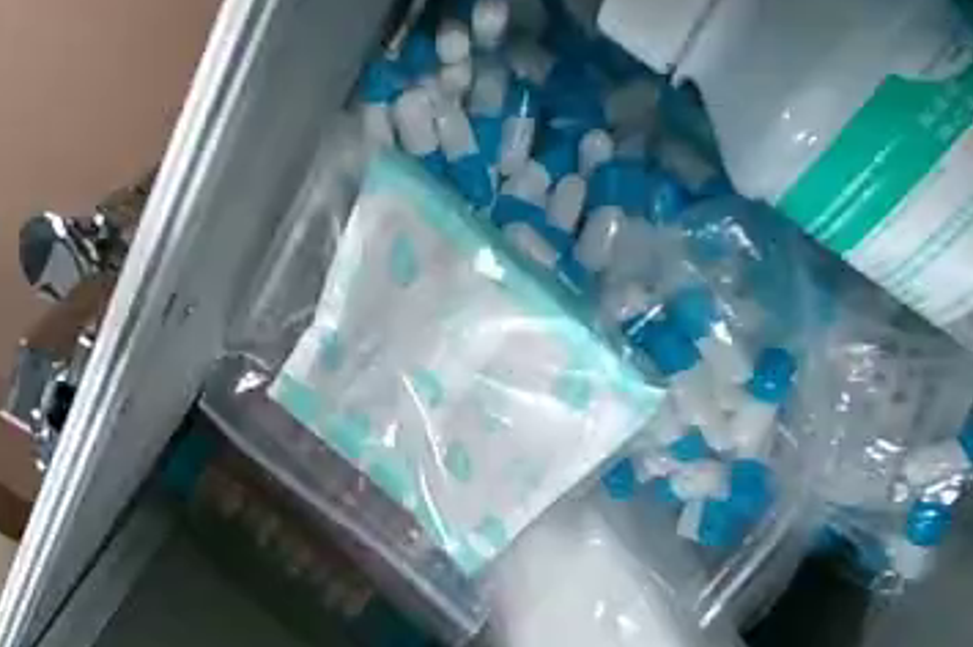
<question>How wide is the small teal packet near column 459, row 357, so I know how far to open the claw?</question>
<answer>6.3 cm.</answer>
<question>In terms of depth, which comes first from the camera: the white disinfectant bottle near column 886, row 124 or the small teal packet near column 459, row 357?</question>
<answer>The white disinfectant bottle.</answer>
